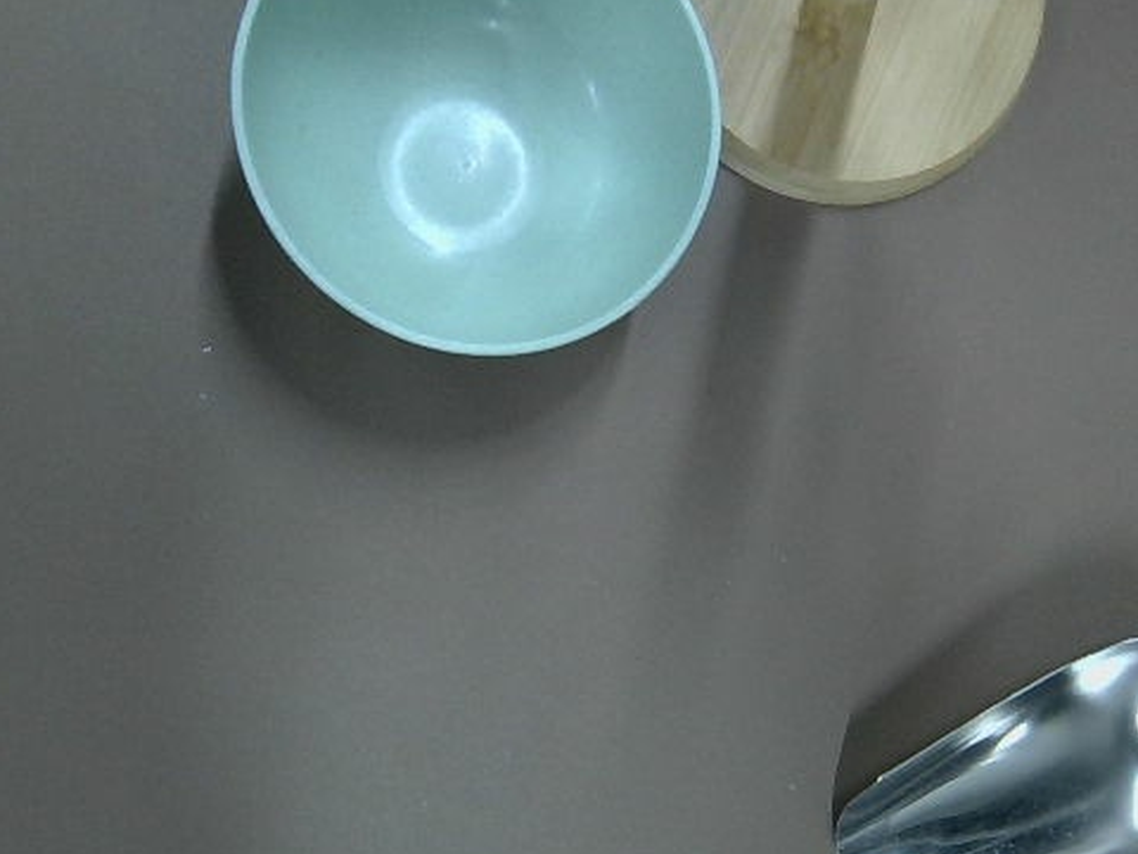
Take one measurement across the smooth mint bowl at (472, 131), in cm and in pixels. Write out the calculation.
Real span ≈ 13.4 cm
Edges: (235, 147), (719, 147)
Apparent span = 719 − 235 = 484 px
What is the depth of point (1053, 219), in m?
0.393
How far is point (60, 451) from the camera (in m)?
0.333
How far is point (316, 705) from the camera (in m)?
0.346
